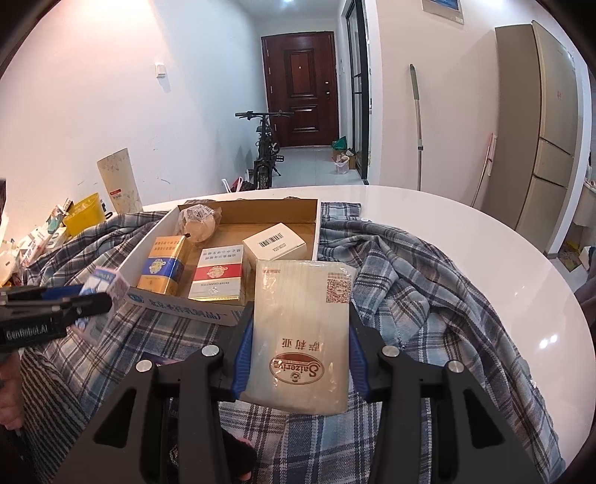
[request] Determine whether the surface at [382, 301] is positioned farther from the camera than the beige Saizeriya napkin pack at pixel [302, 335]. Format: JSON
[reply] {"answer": true}
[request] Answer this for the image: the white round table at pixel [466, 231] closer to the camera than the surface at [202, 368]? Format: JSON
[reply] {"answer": false}
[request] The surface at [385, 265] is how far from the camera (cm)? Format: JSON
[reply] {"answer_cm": 22.7}
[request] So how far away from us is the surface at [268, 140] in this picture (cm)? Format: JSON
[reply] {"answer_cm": 229.0}
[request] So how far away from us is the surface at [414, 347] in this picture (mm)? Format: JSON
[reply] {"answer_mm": 164}
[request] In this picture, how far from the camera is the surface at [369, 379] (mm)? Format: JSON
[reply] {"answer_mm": 66}
